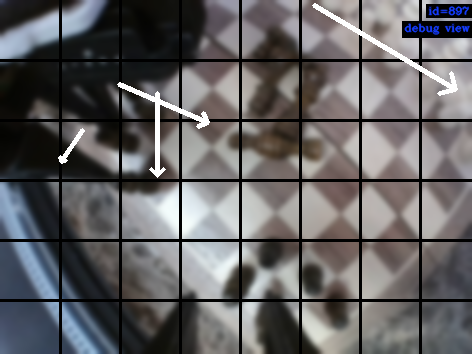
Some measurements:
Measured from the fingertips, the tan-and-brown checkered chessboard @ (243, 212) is 7.8 centimetres away.
